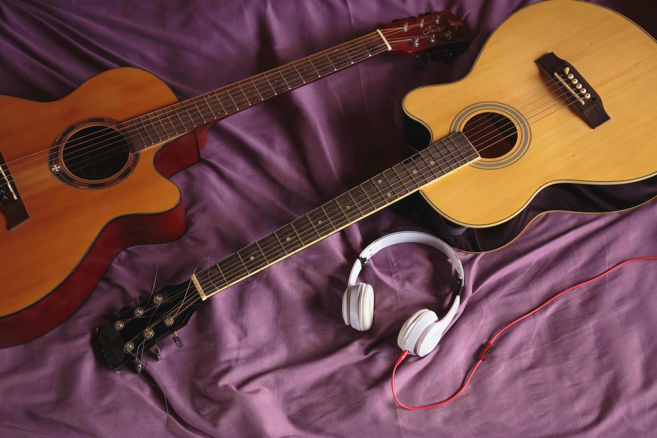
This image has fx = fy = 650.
From one end to the other, the guitar bridge @ 575,89 is roughly 0.14 m.
The physical width of the white headphones comes out to 0.18 m.
Looking through the camera, the guitar bridge @ 575,89 is about 1.04 m away.
The width of the headphone headband is 0.15 m.
